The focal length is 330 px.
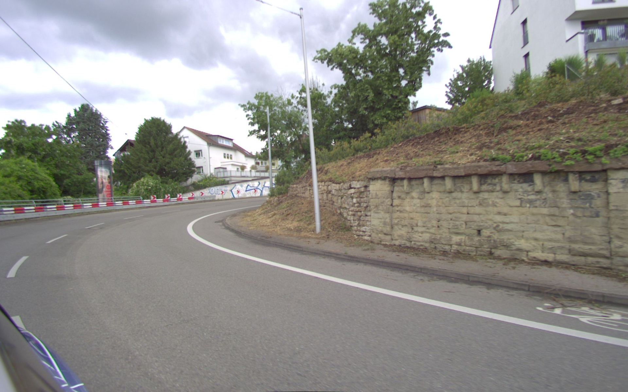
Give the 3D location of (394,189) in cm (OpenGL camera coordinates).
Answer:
(256, 17, -977)

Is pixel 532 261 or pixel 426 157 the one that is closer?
pixel 532 261

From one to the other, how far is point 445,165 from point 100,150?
226 feet

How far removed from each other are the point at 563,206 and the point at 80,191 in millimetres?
62787

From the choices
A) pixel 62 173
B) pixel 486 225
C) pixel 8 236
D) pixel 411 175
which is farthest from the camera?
pixel 62 173

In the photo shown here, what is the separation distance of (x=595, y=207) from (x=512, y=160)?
1.72 metres

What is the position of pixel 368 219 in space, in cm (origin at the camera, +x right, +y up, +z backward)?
(186, -74, -1027)

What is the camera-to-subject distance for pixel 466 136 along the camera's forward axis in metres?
10.8

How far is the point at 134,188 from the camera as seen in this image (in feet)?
139

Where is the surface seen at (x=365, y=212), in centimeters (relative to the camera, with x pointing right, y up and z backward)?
(184, -55, -1062)

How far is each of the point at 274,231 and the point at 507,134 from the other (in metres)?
9.09

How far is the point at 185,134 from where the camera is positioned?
56.3 meters

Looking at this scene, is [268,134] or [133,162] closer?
[268,134]

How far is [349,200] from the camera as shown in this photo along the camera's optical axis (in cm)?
1152

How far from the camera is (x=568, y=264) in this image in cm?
662

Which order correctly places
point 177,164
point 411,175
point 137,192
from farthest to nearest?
point 177,164, point 137,192, point 411,175

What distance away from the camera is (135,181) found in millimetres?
46055

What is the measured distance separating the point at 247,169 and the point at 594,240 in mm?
60137

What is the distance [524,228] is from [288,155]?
2408cm

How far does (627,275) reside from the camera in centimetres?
589

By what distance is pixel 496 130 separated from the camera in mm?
9773

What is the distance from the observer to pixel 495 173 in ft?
25.2

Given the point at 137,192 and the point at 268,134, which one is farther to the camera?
the point at 137,192
